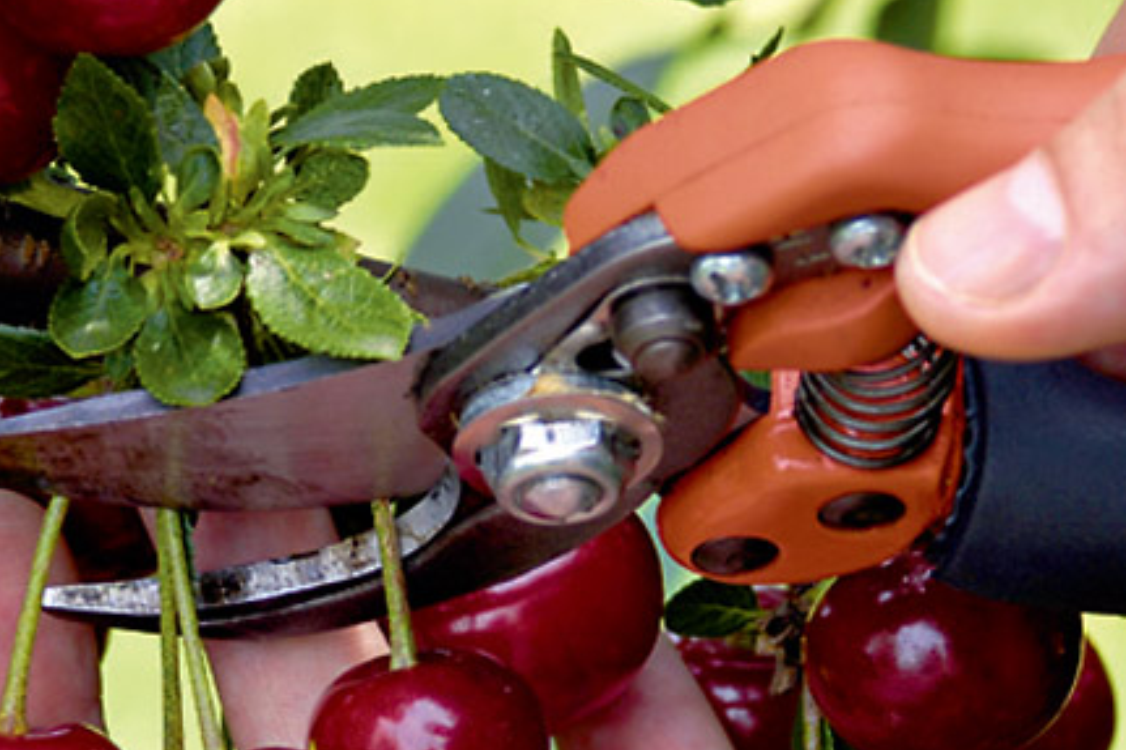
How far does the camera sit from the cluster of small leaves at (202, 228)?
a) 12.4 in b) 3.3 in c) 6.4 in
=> a
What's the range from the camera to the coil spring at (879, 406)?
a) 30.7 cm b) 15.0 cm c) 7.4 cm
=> a
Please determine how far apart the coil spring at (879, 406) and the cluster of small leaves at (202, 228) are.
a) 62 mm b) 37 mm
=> a
